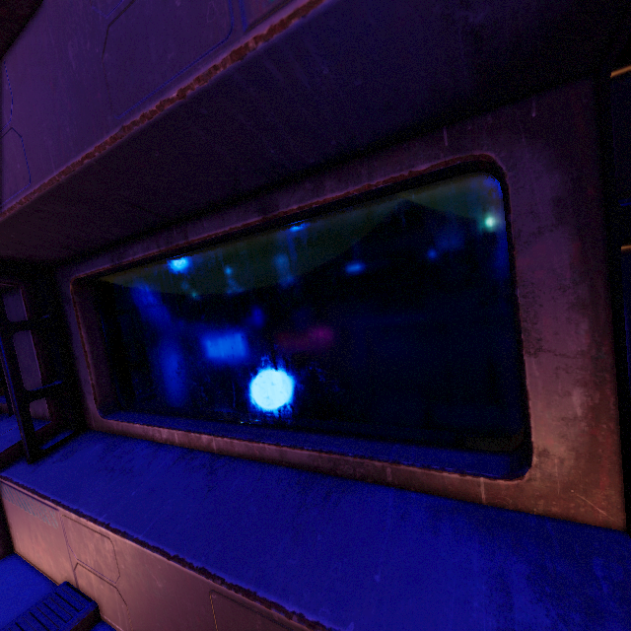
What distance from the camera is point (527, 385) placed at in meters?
1.07

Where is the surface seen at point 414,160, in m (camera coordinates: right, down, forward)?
(0.36, -0.56, 1.14)

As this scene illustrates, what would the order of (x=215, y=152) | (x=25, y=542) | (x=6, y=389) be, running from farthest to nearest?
(x=6, y=389) > (x=25, y=542) > (x=215, y=152)

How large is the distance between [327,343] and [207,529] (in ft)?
3.36

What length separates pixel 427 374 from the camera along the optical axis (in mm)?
1409

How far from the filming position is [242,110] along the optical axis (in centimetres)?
100

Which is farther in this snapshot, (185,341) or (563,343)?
(185,341)

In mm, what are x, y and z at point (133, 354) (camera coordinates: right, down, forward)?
(-1459, 312, 2531)

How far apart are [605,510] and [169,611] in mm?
1809

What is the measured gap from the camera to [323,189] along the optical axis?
1.33 metres

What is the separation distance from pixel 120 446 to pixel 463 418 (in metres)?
2.34

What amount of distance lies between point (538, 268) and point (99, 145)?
1591 millimetres

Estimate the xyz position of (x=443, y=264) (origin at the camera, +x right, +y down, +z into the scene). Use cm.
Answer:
(53, -21, 131)

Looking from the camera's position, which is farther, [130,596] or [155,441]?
[155,441]

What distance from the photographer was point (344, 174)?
127cm

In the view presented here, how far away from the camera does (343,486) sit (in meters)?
1.46

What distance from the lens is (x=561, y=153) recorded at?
0.94 metres

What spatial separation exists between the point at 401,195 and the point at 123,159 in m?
1.12

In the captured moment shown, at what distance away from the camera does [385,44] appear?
80cm

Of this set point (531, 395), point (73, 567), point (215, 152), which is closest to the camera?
point (531, 395)

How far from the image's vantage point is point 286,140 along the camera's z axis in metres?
1.13

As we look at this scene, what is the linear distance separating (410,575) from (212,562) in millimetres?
791
